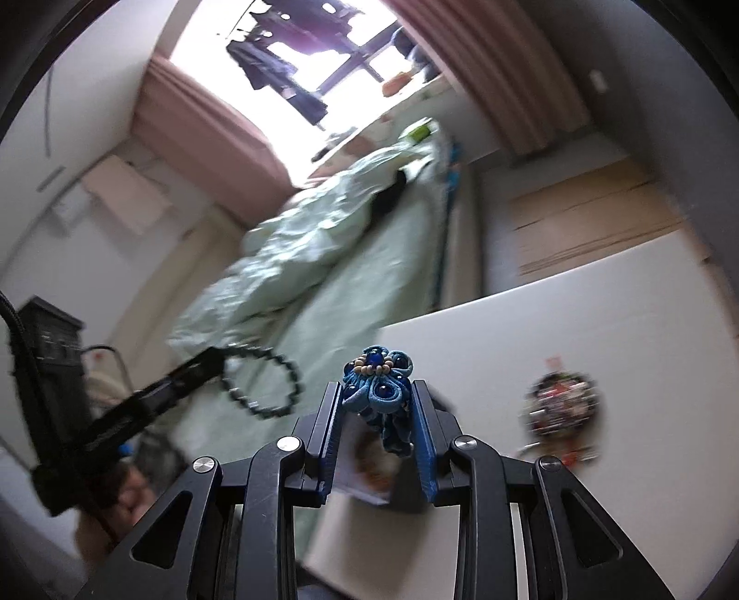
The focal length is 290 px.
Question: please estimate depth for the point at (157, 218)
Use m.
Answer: Approximately 1.77 m.

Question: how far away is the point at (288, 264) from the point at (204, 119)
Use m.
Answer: 1.66 m or so.

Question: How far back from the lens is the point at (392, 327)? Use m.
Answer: It's 0.42 m away.

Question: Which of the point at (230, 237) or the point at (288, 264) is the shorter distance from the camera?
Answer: The nearer one is the point at (288, 264).

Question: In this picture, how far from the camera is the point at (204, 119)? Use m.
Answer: Depth: 1.37 m.

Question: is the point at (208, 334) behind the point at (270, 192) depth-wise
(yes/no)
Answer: No

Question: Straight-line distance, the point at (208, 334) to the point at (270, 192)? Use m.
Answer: ~1.21 m

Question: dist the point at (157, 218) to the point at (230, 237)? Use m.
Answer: 0.74 m or so.

